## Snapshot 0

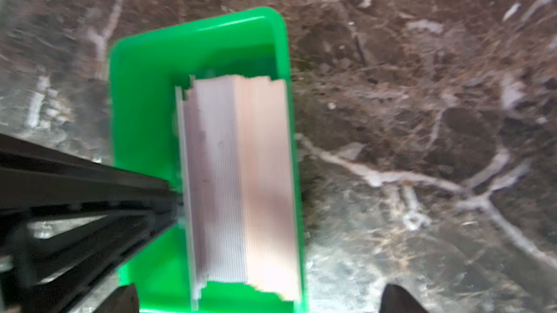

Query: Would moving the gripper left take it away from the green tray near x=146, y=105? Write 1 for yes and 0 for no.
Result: 0
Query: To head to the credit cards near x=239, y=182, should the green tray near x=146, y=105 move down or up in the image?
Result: down
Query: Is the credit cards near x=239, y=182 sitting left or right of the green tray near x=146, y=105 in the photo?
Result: right
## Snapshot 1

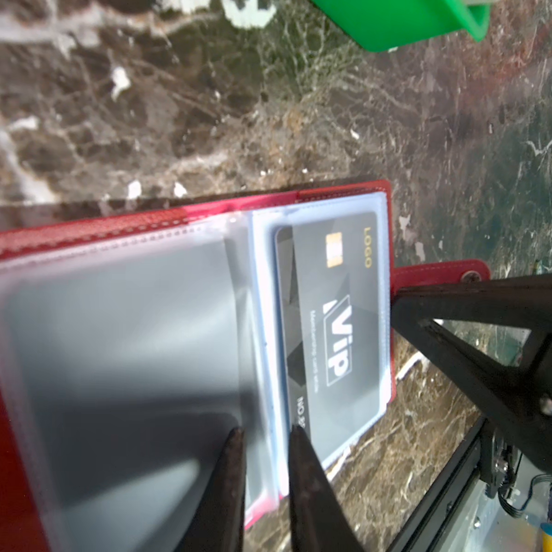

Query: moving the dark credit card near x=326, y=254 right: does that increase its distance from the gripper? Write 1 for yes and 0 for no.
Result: 1
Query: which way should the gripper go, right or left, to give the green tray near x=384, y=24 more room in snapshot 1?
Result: left
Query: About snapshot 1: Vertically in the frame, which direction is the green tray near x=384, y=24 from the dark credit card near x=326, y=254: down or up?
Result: up
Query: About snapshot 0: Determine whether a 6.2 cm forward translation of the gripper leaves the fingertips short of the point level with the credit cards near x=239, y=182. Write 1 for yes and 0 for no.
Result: 0
